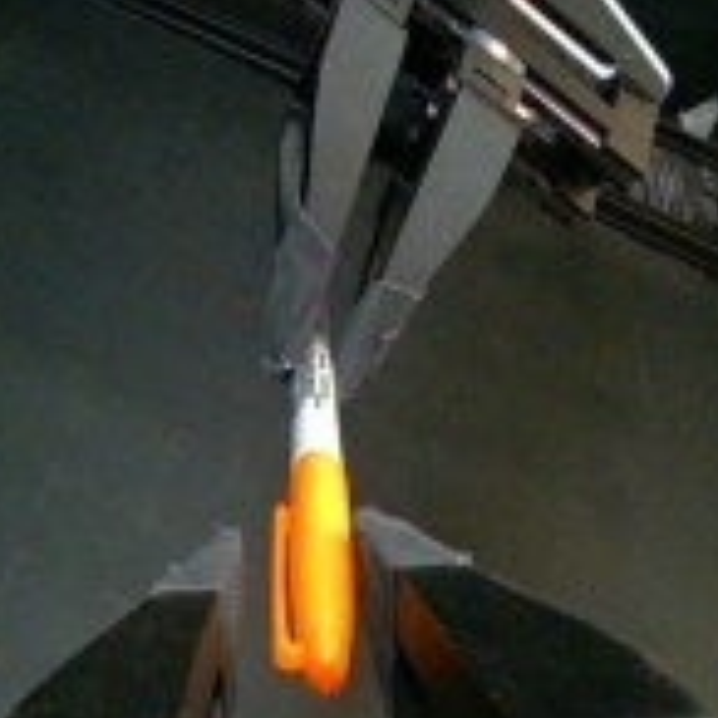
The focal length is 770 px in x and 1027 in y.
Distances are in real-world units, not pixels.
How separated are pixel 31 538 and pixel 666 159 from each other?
0.70 m

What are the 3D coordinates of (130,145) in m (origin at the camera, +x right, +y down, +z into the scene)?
(-0.166, -0.116, 0.552)

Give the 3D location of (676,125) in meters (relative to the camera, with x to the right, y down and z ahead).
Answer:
(0.328, -0.181, 0.851)

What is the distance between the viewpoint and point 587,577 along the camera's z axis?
18.12 inches

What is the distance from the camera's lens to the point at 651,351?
61.7cm

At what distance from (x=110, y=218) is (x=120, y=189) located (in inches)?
1.08

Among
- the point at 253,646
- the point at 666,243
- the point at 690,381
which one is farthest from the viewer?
the point at 666,243

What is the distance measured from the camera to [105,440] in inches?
15.77

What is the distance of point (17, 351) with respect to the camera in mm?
413

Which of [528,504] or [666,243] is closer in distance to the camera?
[528,504]

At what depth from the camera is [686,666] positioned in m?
0.45

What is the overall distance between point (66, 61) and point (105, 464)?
0.994 ft

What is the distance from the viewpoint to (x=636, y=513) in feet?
1.66

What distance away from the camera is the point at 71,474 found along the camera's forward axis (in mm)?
382

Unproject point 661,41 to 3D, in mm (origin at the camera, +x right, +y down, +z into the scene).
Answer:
(307, -241, 837)

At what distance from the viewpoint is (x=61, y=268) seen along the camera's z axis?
46.2cm

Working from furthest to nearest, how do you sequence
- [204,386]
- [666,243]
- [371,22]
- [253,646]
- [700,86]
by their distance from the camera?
[700,86]
[666,243]
[204,386]
[253,646]
[371,22]

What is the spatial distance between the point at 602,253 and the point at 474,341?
18.7 cm

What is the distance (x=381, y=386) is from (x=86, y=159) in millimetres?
237

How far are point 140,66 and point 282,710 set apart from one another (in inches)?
16.69

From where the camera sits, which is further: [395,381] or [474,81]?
[395,381]

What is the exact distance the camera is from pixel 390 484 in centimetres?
45.1
